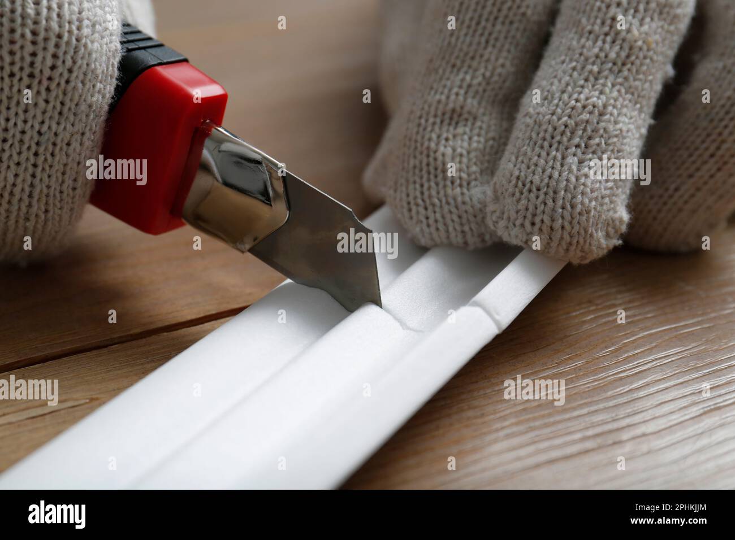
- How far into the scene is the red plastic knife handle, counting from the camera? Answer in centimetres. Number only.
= 19.9
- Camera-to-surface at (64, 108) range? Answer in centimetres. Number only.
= 19.5
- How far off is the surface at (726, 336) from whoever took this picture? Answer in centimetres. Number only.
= 21.7
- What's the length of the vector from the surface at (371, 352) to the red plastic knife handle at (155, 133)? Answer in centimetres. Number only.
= 6.1
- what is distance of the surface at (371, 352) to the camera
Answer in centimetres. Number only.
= 19.4
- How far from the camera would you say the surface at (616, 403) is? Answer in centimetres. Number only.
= 20.0
